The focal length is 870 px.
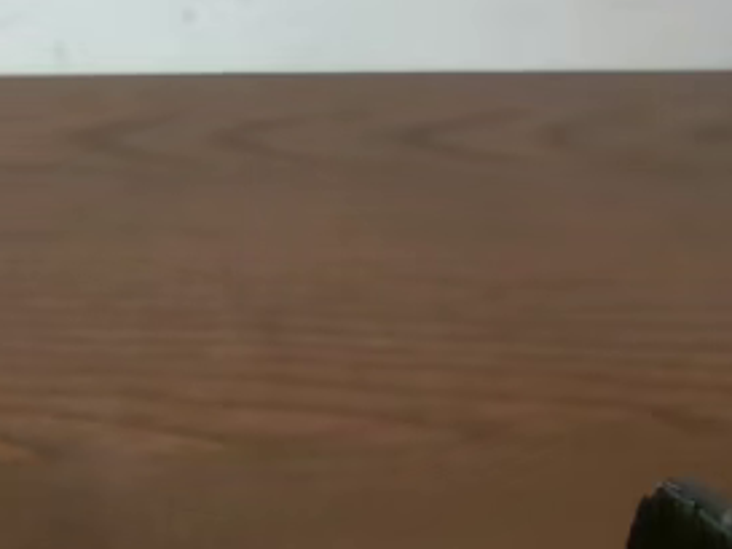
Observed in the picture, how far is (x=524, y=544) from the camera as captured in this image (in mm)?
306

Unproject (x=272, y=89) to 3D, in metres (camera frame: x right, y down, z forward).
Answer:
(-0.065, -0.125, 0.582)

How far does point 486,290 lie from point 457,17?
0.26 meters

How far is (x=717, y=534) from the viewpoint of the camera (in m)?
0.09

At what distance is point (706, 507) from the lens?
3.62 inches

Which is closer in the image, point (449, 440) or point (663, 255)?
point (449, 440)

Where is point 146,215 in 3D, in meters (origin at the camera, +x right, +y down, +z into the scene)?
(-0.115, -0.030, 0.440)

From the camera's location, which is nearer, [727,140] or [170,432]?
[170,432]

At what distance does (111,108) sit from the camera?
53.8 cm

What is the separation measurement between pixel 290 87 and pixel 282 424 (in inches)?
12.40

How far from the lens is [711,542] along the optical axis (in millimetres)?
90

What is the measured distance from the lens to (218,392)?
34.4cm

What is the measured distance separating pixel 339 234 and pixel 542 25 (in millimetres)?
268

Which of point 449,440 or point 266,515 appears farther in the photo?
point 449,440

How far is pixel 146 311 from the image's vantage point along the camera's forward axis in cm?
37.8

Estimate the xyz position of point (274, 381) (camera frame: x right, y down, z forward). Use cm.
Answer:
(-3.8, 4.3, 35.4)

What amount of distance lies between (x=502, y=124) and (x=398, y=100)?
0.227ft

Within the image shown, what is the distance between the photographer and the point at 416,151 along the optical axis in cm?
52.9

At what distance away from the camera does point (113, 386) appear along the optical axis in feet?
1.11

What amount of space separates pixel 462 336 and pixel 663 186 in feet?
0.65

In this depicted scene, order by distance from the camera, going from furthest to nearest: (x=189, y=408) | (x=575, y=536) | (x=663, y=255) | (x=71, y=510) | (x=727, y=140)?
(x=727, y=140)
(x=663, y=255)
(x=189, y=408)
(x=575, y=536)
(x=71, y=510)

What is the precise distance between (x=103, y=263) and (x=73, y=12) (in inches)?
8.98

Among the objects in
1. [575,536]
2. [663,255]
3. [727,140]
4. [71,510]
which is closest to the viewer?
[71,510]
